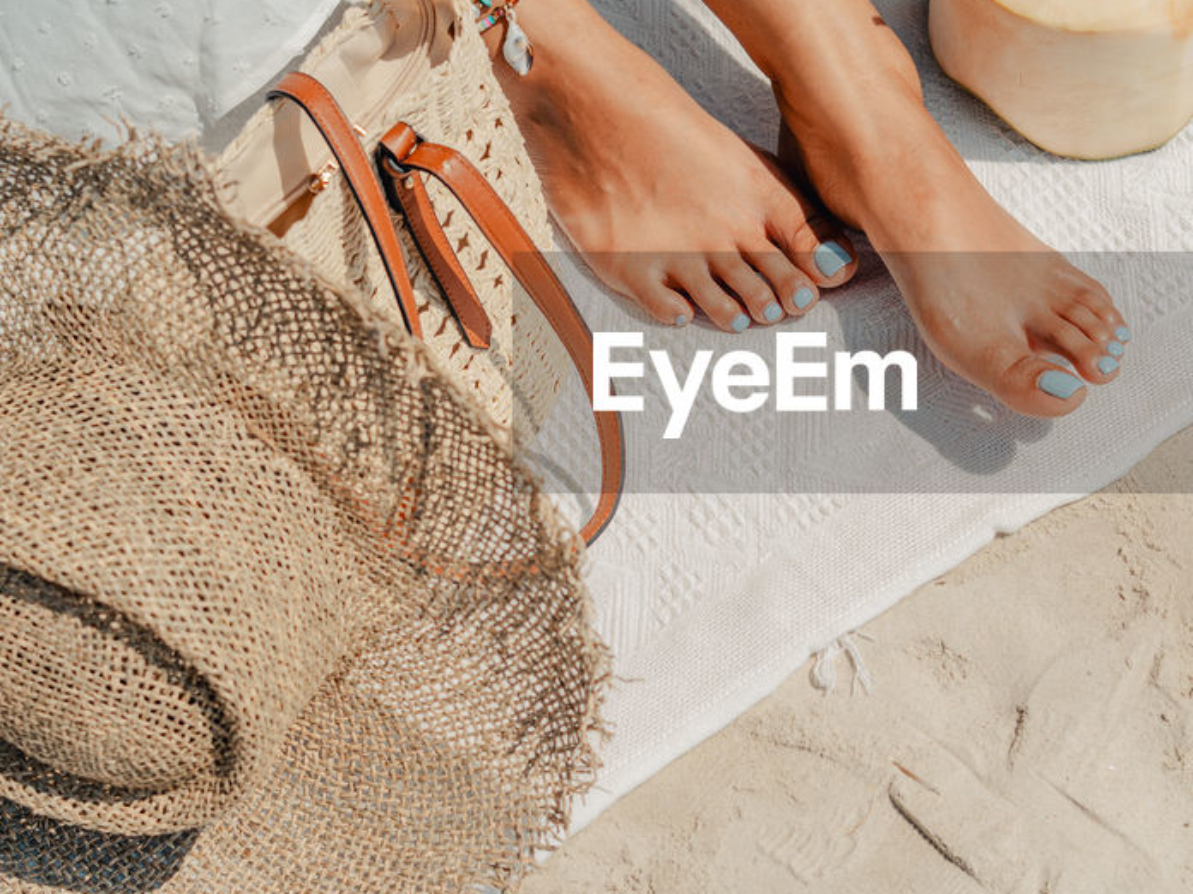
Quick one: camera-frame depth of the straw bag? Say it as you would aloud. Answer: One hundred six centimetres.
